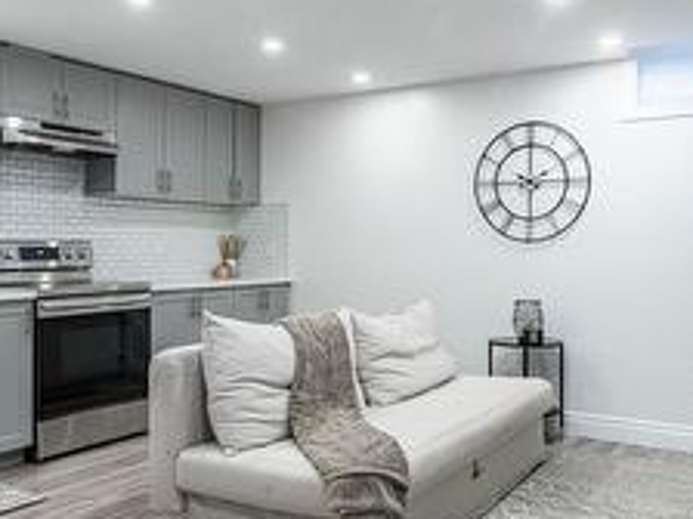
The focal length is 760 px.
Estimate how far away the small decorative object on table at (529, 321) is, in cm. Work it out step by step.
Edge pixels: (528, 298), (528, 344)
Physical size ≈ 30.8 cm
Apparent size = 344 − 298 = 46 px
Distance = focal length × physical size / apparent size = 760 × 30.8 / 46 = 508.9 cm
